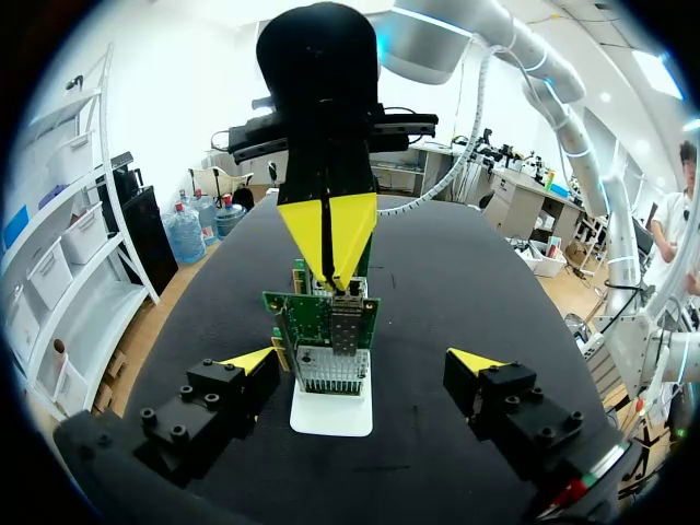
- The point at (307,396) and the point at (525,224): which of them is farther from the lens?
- the point at (525,224)
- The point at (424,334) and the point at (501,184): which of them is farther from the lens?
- the point at (501,184)
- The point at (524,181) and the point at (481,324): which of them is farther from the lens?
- the point at (524,181)
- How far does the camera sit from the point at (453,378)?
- 9.0 centimeters
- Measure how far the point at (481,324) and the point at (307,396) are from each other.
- 26.1 centimeters
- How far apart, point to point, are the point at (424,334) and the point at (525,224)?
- 206.3 centimeters
